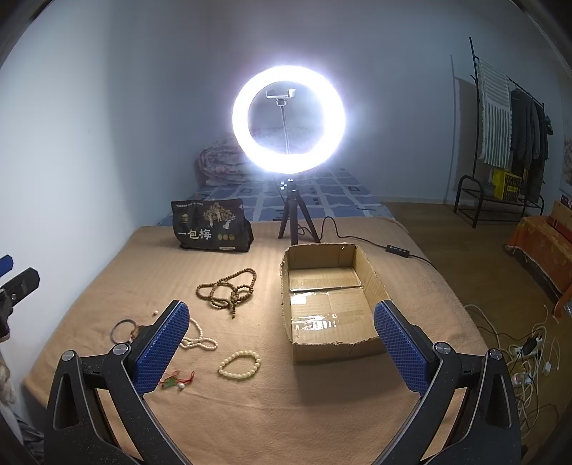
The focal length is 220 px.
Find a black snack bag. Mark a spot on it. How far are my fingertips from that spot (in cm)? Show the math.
Where the fingertips would meet: pixel (283, 298), depth ≈ 12.9 cm
Black snack bag: pixel (207, 225), depth ≈ 59.8 cm
Ahead = object depth - fingertip depth = 59.8 - 12.9 = 46.9 cm
Right of the fingertips ≈ -21.1 cm
Down from the fingertips ≈ -7.2 cm
Total distance = sqrt(ahead^2 + right^2 + down^2) = sqrt(46.9^2 + (-21.1)^2 + (-7.2)^2) = 51.9 cm
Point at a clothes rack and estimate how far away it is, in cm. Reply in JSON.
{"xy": [463, 210], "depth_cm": 153.6}
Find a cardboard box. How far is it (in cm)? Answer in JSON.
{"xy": [332, 289], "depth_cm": 44.1}
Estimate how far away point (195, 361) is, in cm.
30.4
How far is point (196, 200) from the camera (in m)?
0.58
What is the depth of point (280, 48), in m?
1.22
